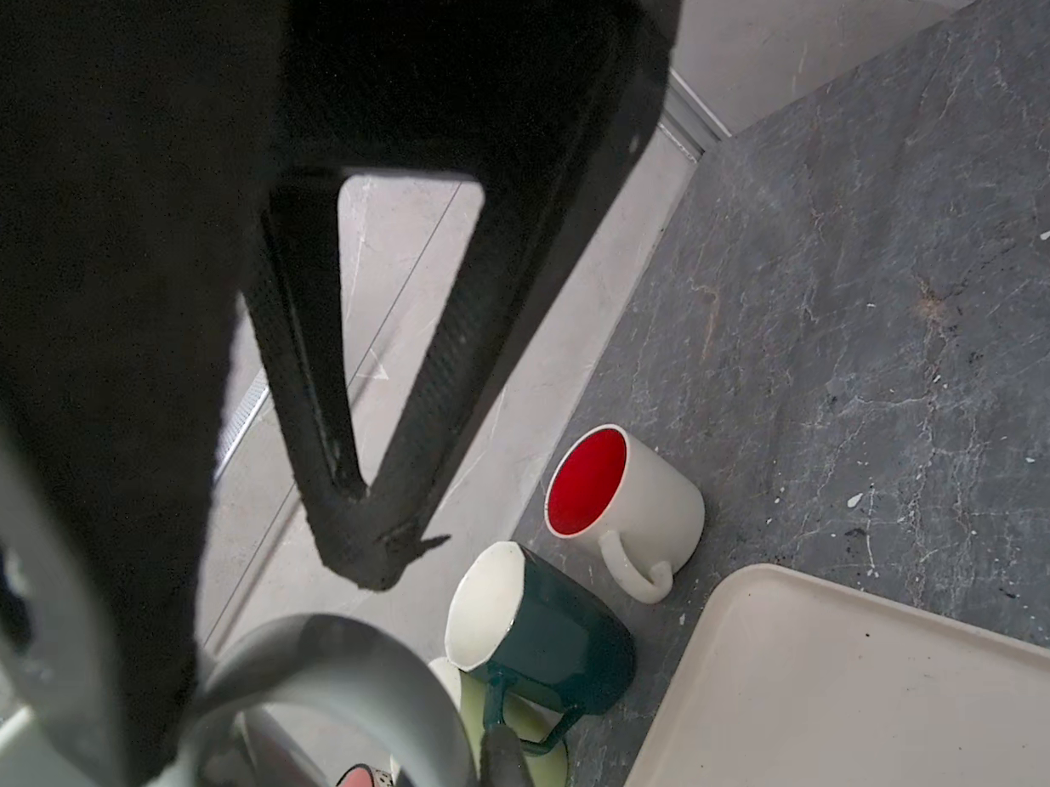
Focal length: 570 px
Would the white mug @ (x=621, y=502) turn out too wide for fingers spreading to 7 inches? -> no
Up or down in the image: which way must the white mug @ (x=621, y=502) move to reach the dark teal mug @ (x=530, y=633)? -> down
